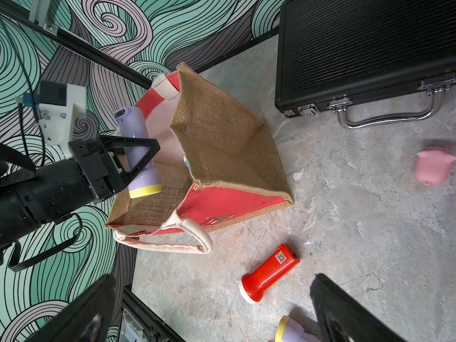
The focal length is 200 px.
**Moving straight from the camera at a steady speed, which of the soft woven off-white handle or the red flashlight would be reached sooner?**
The soft woven off-white handle

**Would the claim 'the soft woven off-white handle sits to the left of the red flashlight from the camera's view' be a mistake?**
No

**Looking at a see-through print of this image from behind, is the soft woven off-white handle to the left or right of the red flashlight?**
Right

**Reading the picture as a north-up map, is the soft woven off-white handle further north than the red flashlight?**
Yes

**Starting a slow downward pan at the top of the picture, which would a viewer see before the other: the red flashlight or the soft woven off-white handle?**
The soft woven off-white handle

